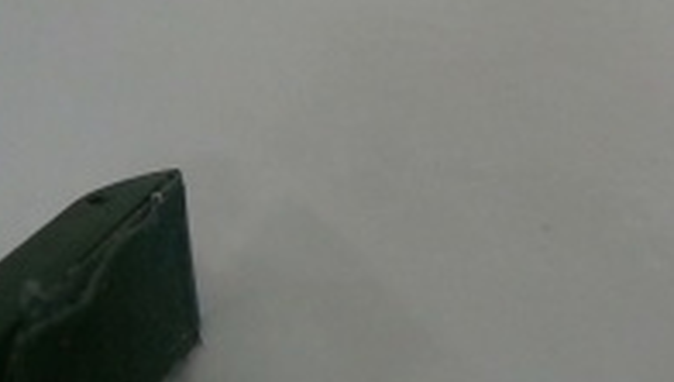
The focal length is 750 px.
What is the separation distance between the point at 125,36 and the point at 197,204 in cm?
3.5

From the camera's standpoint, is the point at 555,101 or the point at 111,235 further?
the point at 555,101

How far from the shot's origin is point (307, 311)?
10.8 cm

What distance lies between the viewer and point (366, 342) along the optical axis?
10.5 cm

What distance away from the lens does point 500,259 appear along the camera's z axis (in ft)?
0.35

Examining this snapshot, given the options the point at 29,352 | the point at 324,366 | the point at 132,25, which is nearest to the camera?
the point at 29,352

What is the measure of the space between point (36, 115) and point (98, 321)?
6.6cm

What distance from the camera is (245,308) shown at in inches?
4.32

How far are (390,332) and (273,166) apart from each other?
0.03 meters

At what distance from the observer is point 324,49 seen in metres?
0.13

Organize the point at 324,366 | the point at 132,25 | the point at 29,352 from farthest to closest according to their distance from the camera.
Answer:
the point at 132,25 → the point at 324,366 → the point at 29,352

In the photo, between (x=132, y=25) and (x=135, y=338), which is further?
(x=132, y=25)

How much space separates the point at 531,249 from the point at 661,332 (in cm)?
2.1

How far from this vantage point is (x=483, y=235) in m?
0.11

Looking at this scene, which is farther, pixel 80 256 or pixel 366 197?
pixel 366 197

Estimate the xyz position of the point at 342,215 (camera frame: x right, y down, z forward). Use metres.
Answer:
(0.001, 0.003, 0.113)

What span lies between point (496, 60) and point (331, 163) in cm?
3.2

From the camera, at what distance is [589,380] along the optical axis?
0.10 m

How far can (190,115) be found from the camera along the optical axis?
12.4cm

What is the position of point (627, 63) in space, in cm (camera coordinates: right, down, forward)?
(4.8, -2.1, 11.6)

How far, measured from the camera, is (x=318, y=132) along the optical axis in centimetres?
12.0

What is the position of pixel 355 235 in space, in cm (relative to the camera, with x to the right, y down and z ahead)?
(0.3, 0.6, 11.2)
